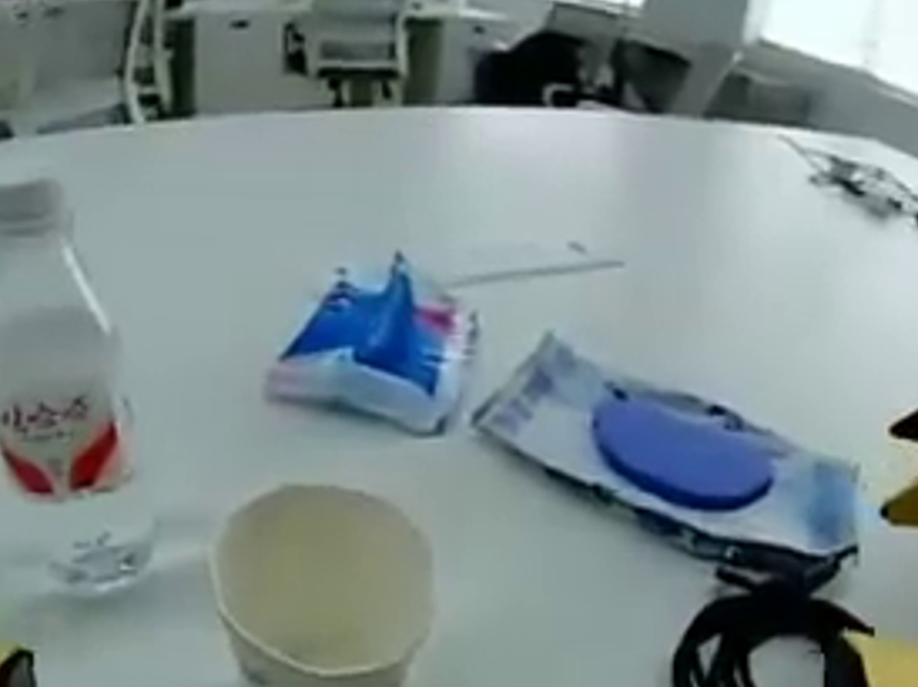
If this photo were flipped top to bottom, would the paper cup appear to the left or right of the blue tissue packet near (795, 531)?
Left.
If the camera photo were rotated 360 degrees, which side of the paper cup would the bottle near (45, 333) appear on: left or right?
Left.
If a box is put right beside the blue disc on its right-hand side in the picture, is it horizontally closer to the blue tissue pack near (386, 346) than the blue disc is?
No.
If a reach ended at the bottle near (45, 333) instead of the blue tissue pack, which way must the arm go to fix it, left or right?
Right.
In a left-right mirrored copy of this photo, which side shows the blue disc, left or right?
Left.
